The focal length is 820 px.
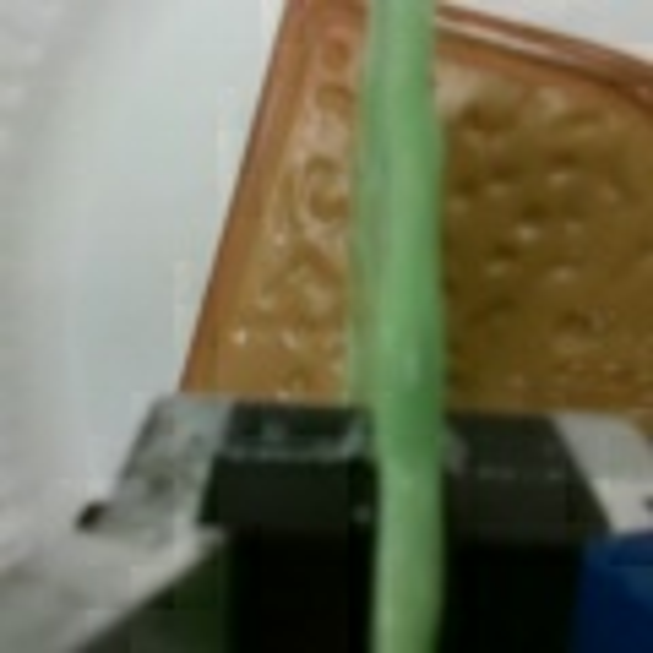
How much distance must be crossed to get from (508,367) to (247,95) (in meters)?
0.062

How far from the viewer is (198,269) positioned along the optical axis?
0.453 feet

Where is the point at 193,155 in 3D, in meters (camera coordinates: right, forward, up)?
(-0.026, 0.135, 0.032)

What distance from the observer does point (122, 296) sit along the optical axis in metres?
0.143

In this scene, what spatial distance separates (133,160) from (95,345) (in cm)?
3.3

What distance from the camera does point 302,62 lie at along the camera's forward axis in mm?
110

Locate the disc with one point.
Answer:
(399, 312)

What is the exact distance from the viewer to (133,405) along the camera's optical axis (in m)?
0.145

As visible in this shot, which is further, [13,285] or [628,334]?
[13,285]

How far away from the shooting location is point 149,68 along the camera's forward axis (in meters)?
0.135

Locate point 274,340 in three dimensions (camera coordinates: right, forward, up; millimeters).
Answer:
(-11, 117, 2)

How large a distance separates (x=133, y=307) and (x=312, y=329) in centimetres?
4.3

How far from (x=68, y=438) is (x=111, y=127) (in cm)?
5.5

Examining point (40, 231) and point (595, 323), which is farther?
point (40, 231)

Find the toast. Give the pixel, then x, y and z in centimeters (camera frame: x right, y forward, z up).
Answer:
[546,258], at (2.4, 10.1, 1.1)

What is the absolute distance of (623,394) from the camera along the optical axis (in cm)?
9.9

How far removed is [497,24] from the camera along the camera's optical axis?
102 millimetres

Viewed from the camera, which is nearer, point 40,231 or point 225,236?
point 225,236

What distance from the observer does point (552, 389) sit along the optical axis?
10.2 cm
